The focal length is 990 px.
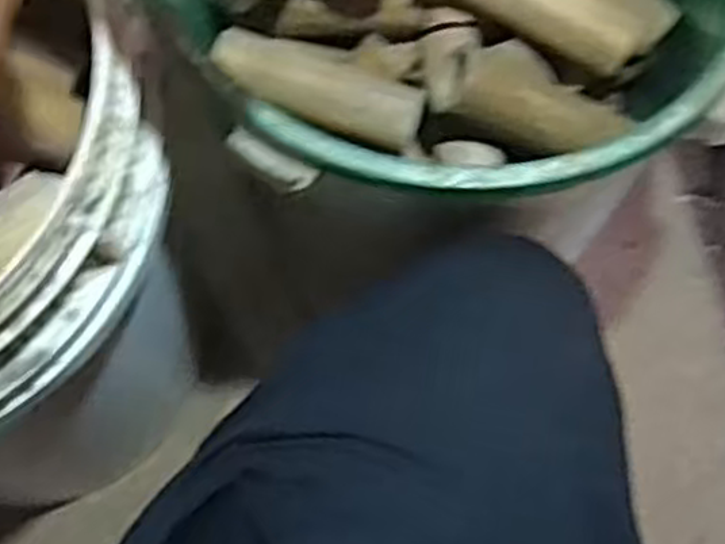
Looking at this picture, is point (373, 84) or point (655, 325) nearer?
point (373, 84)

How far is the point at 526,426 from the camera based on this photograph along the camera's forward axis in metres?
0.551

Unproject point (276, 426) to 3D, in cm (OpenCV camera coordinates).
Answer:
(-4.8, 8.7, 55.8)

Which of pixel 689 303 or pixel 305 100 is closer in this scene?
pixel 305 100

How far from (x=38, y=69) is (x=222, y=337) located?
513mm

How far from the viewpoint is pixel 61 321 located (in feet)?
2.039

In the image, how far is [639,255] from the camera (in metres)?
1.144

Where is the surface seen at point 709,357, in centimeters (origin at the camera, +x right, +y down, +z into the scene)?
(38.7, 9.6, 110.0)

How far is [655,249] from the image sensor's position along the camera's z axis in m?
1.142

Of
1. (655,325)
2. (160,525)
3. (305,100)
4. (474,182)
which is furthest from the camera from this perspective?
(655,325)

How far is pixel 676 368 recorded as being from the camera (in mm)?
1103

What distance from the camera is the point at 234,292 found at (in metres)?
1.119

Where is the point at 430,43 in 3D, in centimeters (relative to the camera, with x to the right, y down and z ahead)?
(5.9, -19.6, 84.8)

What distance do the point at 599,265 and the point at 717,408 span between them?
0.204 metres

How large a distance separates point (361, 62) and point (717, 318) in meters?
0.515

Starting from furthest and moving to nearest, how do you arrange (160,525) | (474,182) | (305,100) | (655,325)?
(655,325) → (305,100) → (474,182) → (160,525)

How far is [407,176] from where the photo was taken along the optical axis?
61.3 centimetres

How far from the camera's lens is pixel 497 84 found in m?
0.760

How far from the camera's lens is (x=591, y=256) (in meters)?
1.157

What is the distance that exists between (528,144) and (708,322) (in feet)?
1.444

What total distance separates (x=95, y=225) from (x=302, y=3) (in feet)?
1.200

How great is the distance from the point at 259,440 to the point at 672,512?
0.674 m
